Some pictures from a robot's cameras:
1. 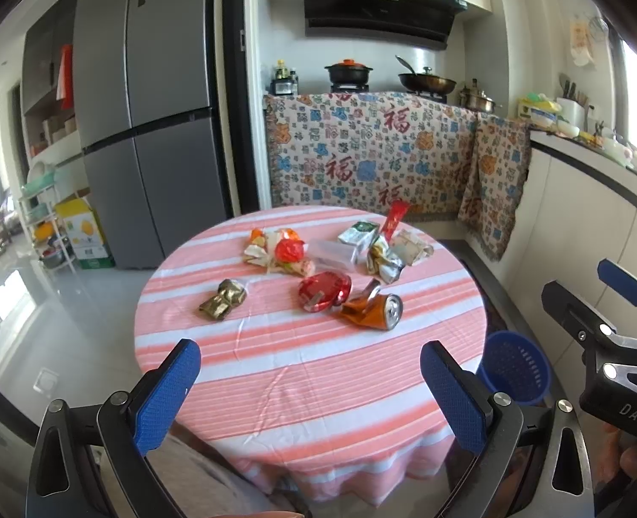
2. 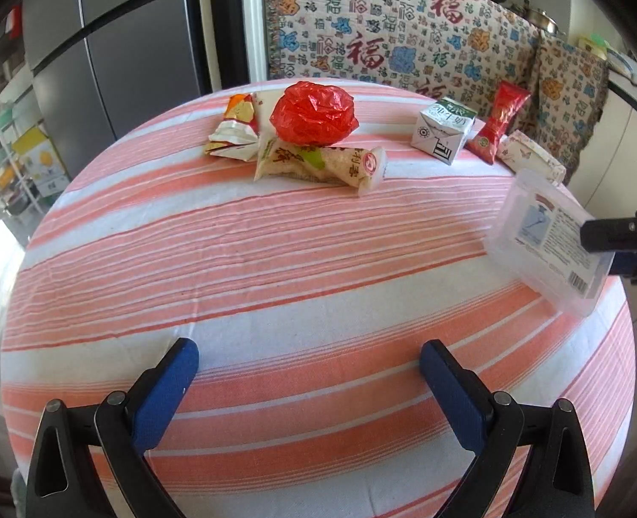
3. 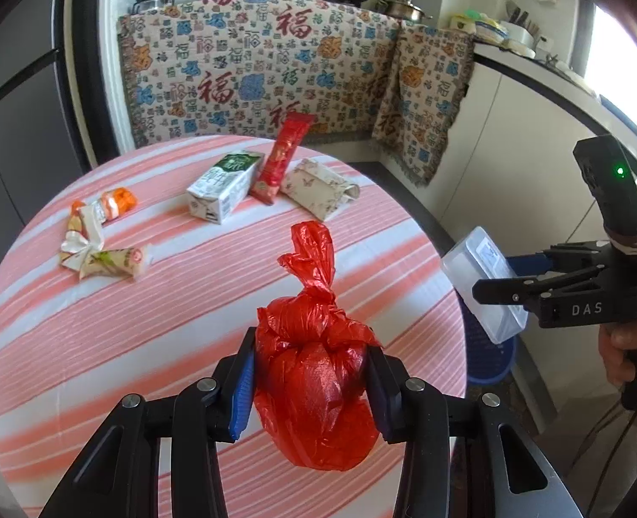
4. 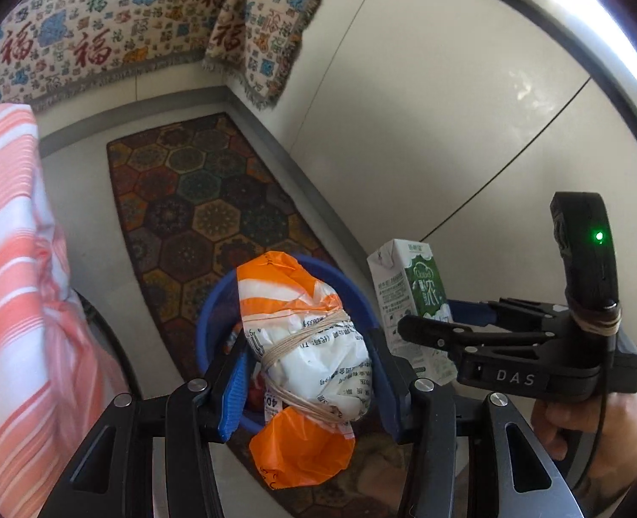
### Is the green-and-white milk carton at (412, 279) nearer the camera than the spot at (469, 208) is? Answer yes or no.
Yes

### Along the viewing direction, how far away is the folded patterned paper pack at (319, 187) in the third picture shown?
12.1 in

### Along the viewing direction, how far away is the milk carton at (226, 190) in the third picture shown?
10.6 in

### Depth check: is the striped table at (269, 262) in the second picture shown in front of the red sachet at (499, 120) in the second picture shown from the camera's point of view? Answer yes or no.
Yes

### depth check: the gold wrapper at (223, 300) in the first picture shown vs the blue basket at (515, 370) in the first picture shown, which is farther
The blue basket

